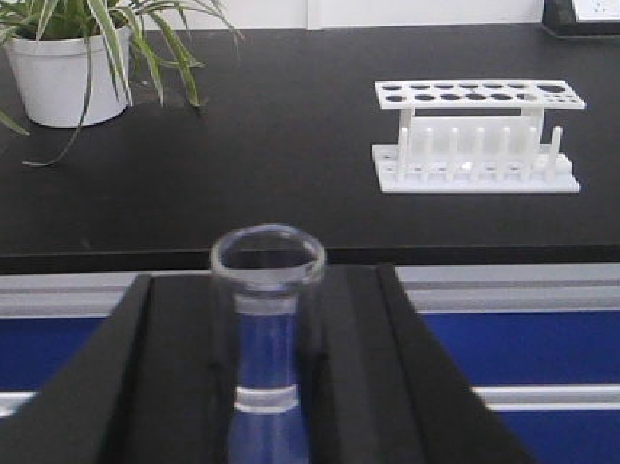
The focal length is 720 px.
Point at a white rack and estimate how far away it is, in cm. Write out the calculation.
Location: (472, 151)
Edges: (478, 80), (478, 192)
Apparent size = 192 - 80 = 112 px
Physical size ≈ 12.8 cm
Distance from the camera = focal length · physical size / apparent size = 720 · 12.8 / 112 = 82.3 cm
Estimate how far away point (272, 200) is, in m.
0.78
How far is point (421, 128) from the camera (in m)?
0.79
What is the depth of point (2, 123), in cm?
96.9
